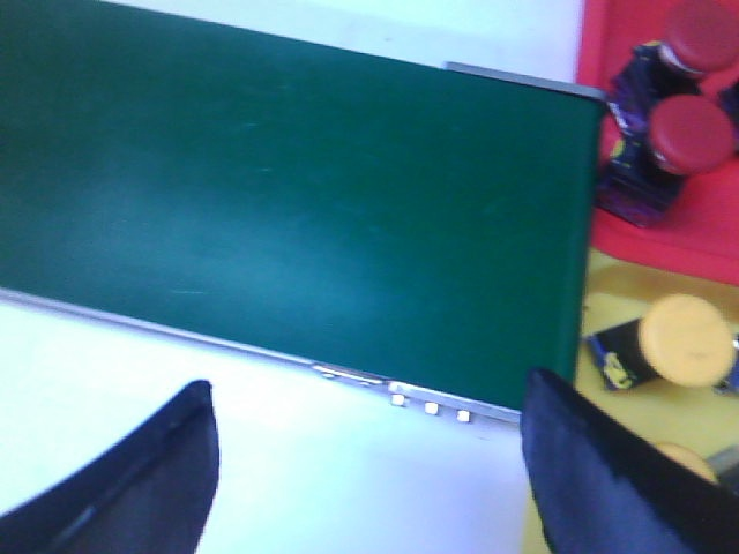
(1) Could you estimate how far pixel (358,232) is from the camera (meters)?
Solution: about 0.252 meters
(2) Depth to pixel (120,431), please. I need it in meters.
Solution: about 0.299 meters
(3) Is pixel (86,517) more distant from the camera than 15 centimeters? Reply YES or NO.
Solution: NO
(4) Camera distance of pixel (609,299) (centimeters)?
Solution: about 31.3 centimeters
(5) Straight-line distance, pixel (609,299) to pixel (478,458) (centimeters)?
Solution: about 11.2 centimeters
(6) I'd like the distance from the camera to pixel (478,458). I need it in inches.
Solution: about 11.8 inches
